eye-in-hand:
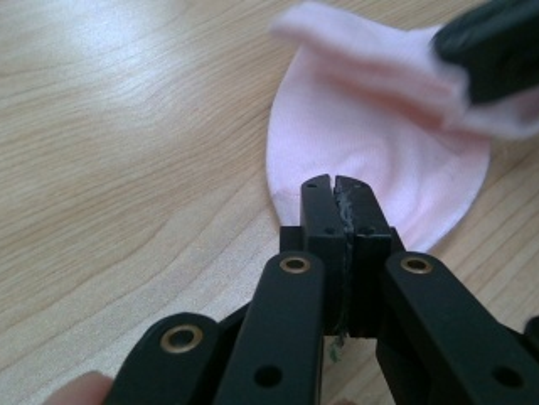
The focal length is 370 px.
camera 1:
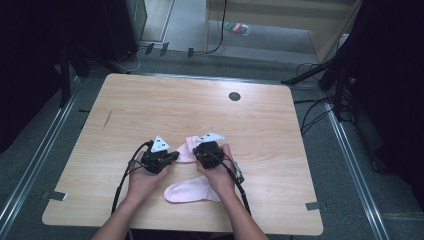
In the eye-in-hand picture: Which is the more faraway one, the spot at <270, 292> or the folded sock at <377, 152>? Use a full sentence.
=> Comparing the spot at <270, 292> with the folded sock at <377, 152>, the object at greater depth is the folded sock at <377, 152>.
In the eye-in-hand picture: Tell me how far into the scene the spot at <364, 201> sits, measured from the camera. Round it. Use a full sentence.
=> Looking through the camera, the spot at <364, 201> is about 9 centimetres away.
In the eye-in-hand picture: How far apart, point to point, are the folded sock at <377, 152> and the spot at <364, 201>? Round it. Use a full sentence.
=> The distance of the folded sock at <377, 152> from the spot at <364, 201> is about 5 centimetres.
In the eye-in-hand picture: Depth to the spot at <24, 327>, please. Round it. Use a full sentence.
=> The camera sees the spot at <24, 327> at a depth of 10 centimetres.
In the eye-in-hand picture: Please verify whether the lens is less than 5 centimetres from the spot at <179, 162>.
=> no
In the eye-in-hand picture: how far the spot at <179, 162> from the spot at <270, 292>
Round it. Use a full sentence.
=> The vector from the spot at <179, 162> to the spot at <270, 292> has a length of 8 centimetres.
